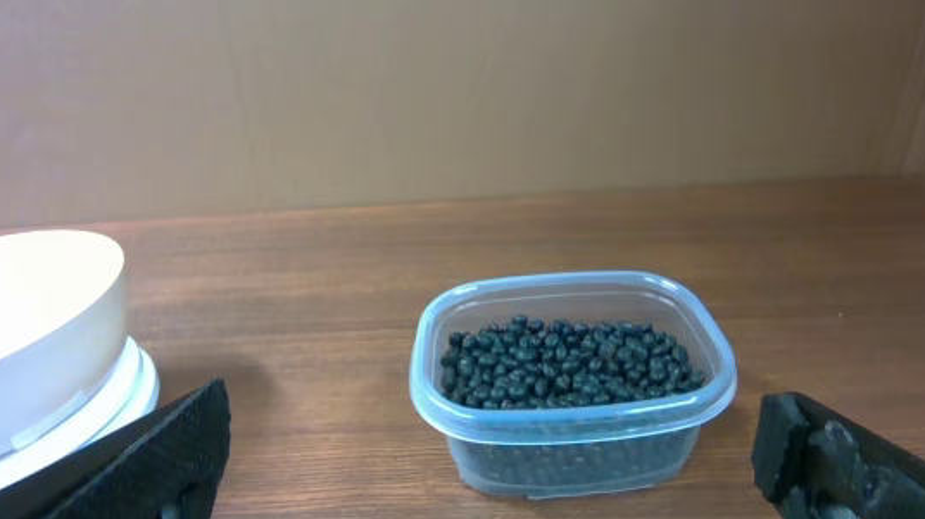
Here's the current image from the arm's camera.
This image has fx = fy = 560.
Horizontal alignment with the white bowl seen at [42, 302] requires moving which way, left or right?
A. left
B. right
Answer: A. left
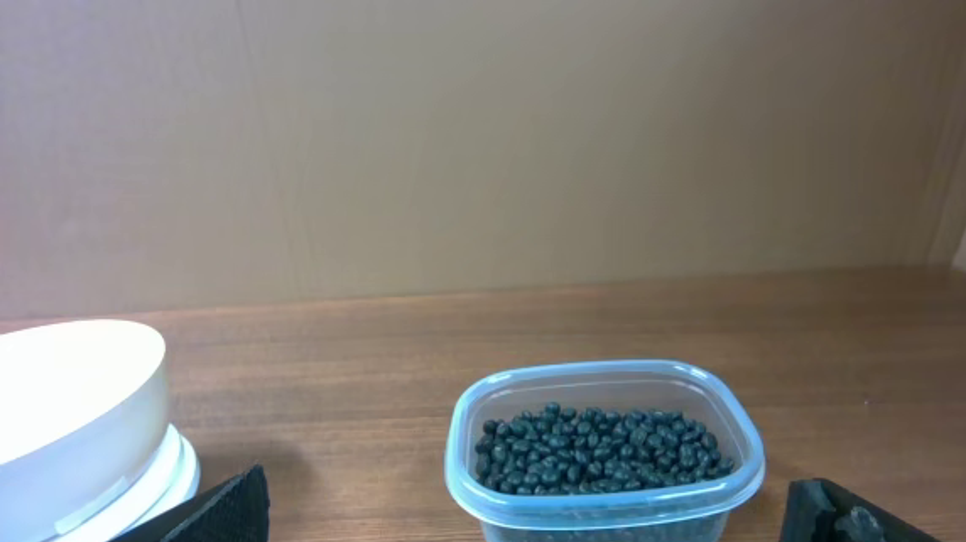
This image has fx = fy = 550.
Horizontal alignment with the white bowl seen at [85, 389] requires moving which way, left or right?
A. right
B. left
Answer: B. left
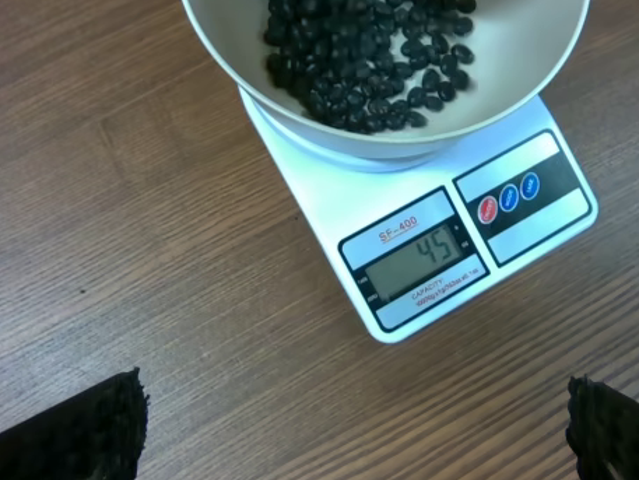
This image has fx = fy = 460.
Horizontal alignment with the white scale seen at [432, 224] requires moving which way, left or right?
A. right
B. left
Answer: A. right
